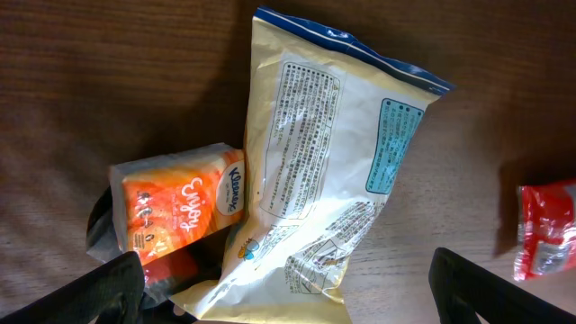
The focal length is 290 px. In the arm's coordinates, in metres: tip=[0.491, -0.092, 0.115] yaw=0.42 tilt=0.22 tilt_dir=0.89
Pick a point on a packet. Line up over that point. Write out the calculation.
Packet: pixel (546, 224)
Where the gripper would land: (260, 172)
Offset right in the image ≈ 0.253 m
Offset up in the image ≈ -0.073 m
Image right, in the arm's axes = (cos(yaw), sin(yaw)) = (cos(0.42), sin(0.42)) = (0.913, 0.408)
Image up, in the arm's axes = (-sin(yaw), cos(yaw)) = (-0.408, 0.913)
Move = offset right × image right + offset up × image up = 0.253 × (0.913, 0.408) + (-0.073) × (-0.408, 0.913) = (0.261, 0.037) m
Goal = tip + move = (0.491, -0.092) + (0.261, 0.037) = (0.752, -0.055) m
Distance to move = √(0.261² + 0.037²) = 0.264 m
Already lined up (within 0.02 m)? 0.264 ≥ 0.02, so no
